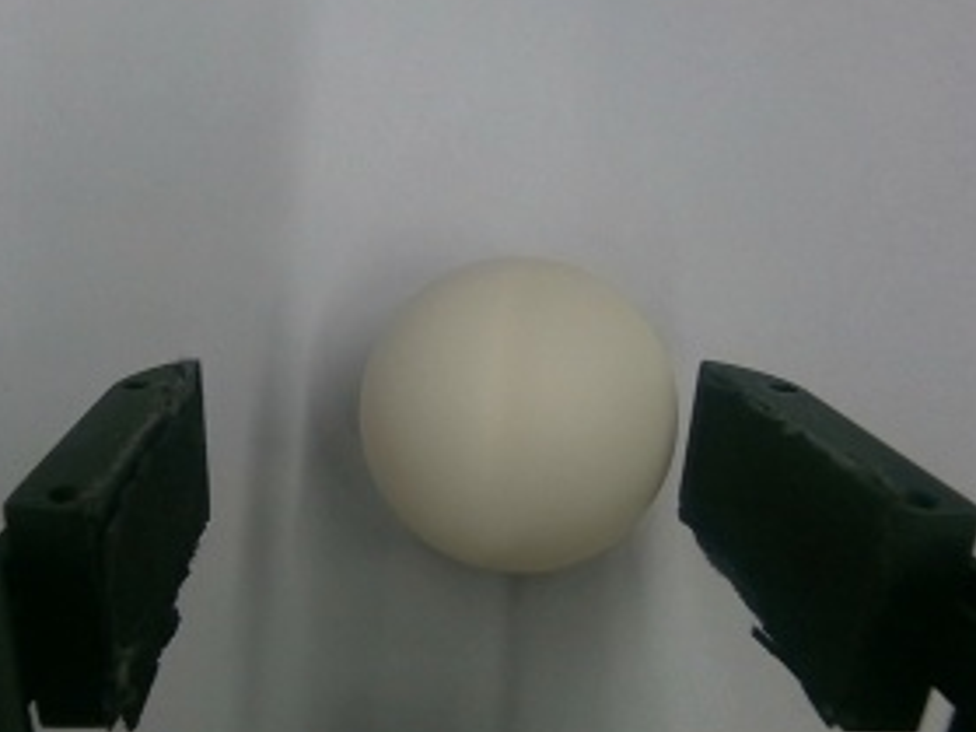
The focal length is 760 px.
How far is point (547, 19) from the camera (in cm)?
12.8
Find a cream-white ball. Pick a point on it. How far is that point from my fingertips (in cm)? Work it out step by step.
Where the fingertips would meet: at (446, 415), depth ≈ 11.4 cm
Cream-white ball: at (515, 418), depth ≈ 8.5 cm
Ahead = object depth - fingertip depth = 8.5 - 11.4 = -2.9 cm
Right of the fingertips ≈ 0.5 cm
Down from the fingertips ≈ -0.1 cm
Total distance = sqrt(ahead^2 + right^2 + down^2) = sqrt((-2.9)^2 + 0.5^2 + (-0.1)^2) = 2.9 cm
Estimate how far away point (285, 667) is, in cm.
12.2
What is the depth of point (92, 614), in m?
0.065
